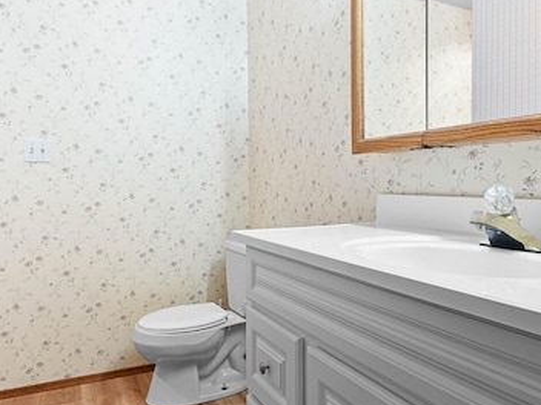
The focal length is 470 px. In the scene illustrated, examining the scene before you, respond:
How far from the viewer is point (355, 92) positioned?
63.4 inches

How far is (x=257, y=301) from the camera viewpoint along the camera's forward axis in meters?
1.24

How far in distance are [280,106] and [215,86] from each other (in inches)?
19.7

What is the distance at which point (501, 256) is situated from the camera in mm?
935

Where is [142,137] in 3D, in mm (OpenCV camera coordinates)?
(-660, -341, 2448)

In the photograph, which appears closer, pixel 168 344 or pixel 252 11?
pixel 168 344

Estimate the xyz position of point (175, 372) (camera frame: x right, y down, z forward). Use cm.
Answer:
(-43, 77, 218)

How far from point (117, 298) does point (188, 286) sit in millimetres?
361

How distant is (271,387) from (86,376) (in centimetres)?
159

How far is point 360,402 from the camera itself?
816 mm

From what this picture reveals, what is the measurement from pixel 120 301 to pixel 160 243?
0.35 meters

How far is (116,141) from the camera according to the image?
7.87ft

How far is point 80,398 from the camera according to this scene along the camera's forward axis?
226 cm

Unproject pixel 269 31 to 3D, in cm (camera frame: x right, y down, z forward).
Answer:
(0, -88, 237)

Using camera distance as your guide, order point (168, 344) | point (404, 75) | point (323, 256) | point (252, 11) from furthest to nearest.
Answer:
point (252, 11), point (168, 344), point (404, 75), point (323, 256)

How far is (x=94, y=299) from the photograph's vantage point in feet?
7.91

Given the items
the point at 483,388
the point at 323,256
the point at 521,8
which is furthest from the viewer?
the point at 521,8

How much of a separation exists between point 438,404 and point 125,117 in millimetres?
2137

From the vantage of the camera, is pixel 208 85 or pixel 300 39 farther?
pixel 208 85

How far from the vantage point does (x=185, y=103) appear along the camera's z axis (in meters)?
2.53

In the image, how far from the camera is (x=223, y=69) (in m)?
2.61

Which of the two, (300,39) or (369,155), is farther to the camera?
(300,39)

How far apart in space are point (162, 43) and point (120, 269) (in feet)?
3.92
